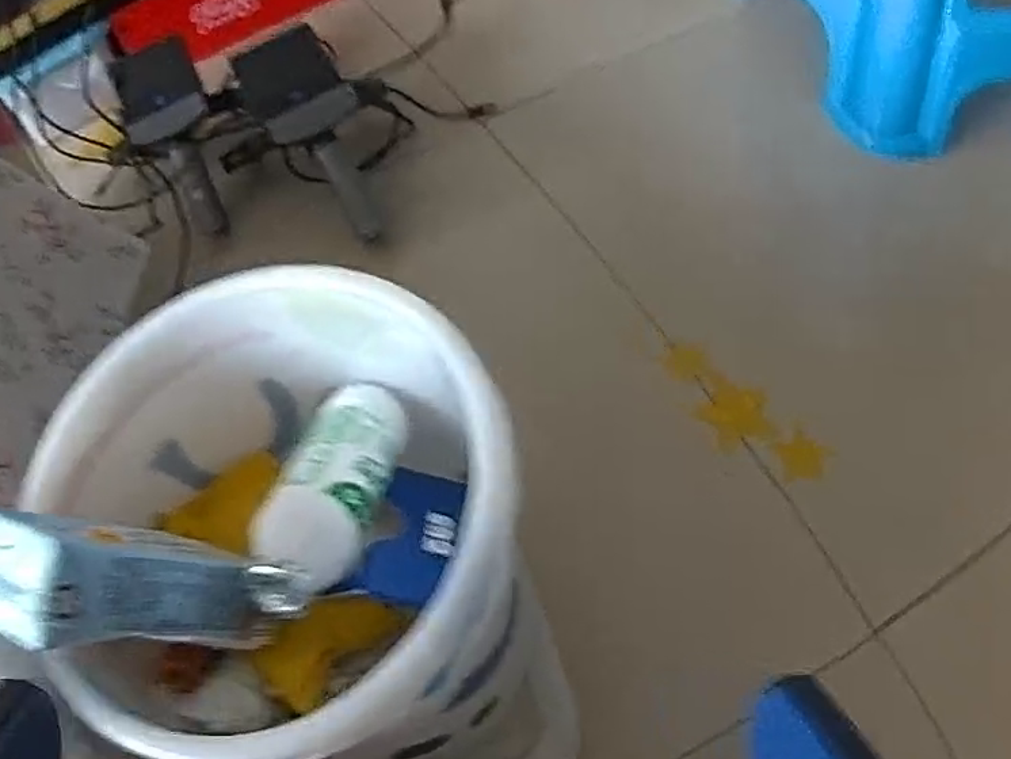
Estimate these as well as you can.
Can you measure the plastic bottle at x=332, y=481 to the blue plastic stool at x=919, y=23? In inches, please. A rough figure will do. Answer: 26
Pick the farther one: the blue plastic stool or the plastic bottle. Answer: blue plastic stool
is the plastic bottle thinner than 0.72 in across
(Y/N) Answer: N.
